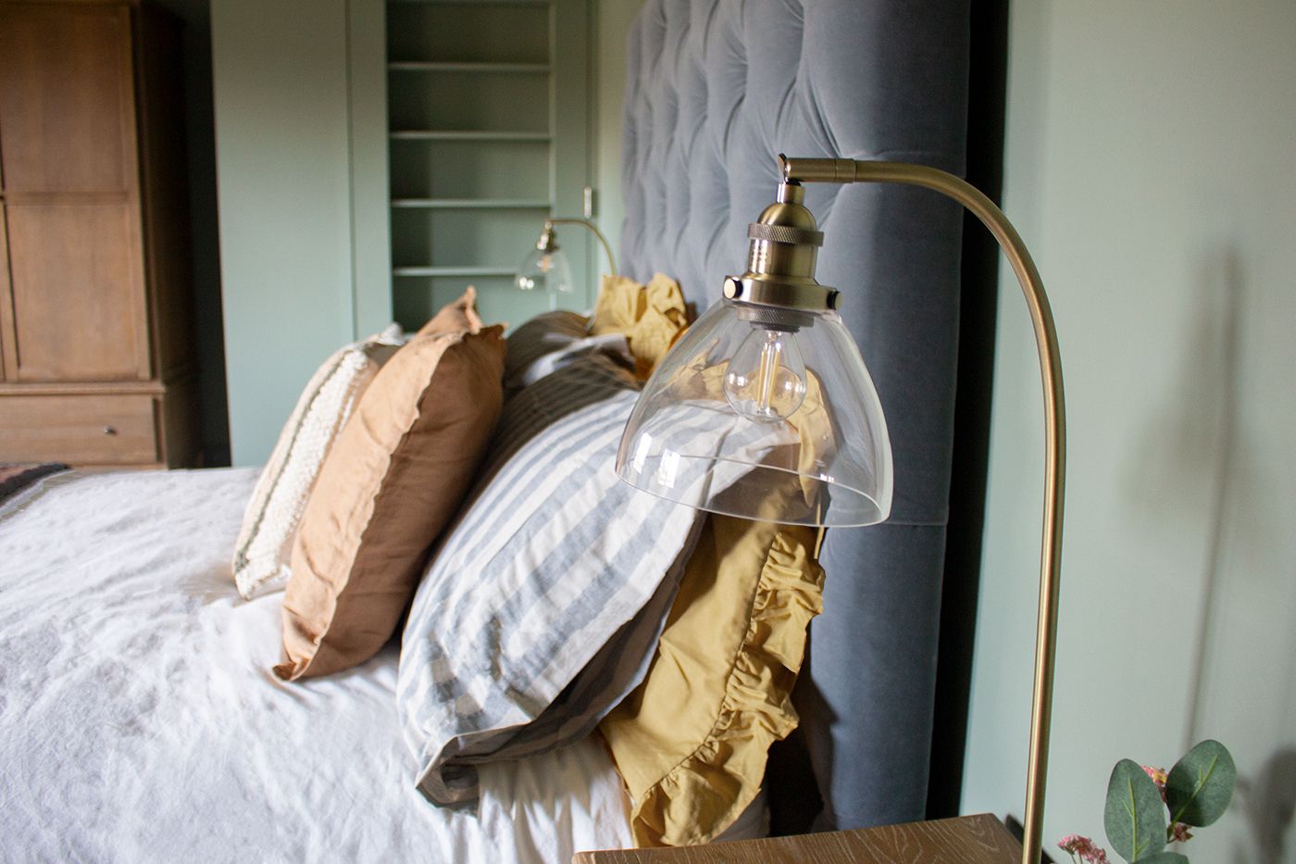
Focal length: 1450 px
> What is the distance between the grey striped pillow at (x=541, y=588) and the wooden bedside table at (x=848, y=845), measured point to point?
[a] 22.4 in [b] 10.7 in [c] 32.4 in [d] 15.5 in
[d] 15.5 in
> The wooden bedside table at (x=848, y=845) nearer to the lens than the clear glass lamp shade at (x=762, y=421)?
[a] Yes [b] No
[b] No
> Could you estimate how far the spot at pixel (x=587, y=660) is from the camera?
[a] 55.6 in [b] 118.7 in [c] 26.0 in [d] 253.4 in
[a] 55.6 in
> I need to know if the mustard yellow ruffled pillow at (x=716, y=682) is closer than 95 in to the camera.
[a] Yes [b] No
[a] Yes
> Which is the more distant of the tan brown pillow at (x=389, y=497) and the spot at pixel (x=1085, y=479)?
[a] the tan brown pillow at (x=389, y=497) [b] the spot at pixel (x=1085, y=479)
[a] the tan brown pillow at (x=389, y=497)
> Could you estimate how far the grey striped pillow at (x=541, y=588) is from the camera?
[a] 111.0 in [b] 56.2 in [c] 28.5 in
[b] 56.2 in
